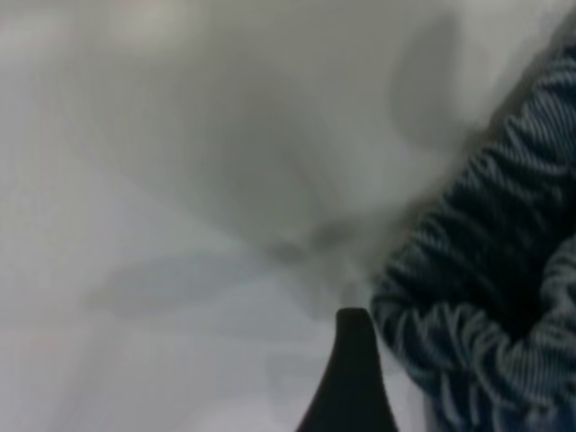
Q1. Is the surface at [298, 75] more than 50 millimetres from where the picture was taken? Yes or no?
A1. Yes.

Q2. What's the range from the camera to the surface at [139, 413]? (in millimetres) Leave out the unit.
A2. 139

Q3. What's farther from the viewpoint: the surface at [351, 327] or the surface at [259, 393]?
A3. surface at [259, 393]

Q4. I want to know how far the surface at [325, 112] is from the camera. (in millimetres) Leave out the unit.
A4. 123

Q5. please estimate depth for the surface at [284, 92]
(in millimetres) Leave out the unit.
A5. 120

Q6. Distance, the surface at [298, 75] to the surface at [259, 393]? (in millimetres) Leave out the unit.
A6. 81

Q7. Camera-to-surface at [487, 20] range? (in millimetres) Leave out the unit.
A7. 122

Q8. Estimate the distance that separates the surface at [284, 92] and the surface at [351, 327]. (in millimetres) Leave out the unit.
A8. 52

